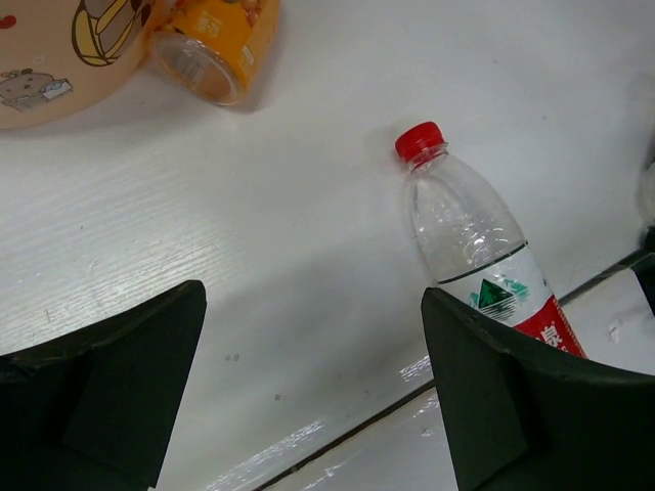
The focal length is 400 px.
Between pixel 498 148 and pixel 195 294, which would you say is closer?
pixel 195 294

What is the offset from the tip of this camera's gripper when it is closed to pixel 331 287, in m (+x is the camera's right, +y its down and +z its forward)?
(0.009, 0.010, 0.131)

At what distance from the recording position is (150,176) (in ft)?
0.858

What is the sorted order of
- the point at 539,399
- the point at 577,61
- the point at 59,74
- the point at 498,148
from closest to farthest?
1. the point at 539,399
2. the point at 59,74
3. the point at 498,148
4. the point at 577,61

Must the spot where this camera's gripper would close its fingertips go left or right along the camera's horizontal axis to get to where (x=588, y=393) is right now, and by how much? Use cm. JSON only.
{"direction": "right", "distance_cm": 4.2}

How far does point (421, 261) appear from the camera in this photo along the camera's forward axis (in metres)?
0.298

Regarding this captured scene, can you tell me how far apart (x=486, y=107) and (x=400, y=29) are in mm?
92

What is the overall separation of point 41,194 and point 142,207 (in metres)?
0.060

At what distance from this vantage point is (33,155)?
248 mm

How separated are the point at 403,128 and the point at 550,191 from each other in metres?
0.134

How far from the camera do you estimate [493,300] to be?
0.242m

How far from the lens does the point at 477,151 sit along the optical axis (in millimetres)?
316

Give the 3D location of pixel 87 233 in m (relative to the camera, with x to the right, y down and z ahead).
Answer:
(-0.151, -0.010, 0.250)

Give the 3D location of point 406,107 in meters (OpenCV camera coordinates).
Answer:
(0.060, -0.108, 0.306)

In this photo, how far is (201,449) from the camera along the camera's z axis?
9.97 inches

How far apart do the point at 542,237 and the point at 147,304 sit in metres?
0.305

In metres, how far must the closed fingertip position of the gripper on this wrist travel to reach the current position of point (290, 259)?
0.129

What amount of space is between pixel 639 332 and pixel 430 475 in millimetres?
210

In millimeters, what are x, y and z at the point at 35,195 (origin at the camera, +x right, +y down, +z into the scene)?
(-181, -33, 246)

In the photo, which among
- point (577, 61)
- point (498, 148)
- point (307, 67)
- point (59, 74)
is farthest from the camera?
point (577, 61)

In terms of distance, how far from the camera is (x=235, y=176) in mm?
274

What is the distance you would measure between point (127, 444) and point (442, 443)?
247 millimetres

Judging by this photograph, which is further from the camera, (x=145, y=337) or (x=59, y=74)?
(x=59, y=74)

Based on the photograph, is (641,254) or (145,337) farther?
(641,254)

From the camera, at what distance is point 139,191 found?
0.259 metres

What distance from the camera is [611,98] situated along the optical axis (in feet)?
1.146

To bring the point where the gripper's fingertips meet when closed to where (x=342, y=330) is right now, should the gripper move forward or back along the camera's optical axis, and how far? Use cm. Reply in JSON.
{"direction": "forward", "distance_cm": 13.0}
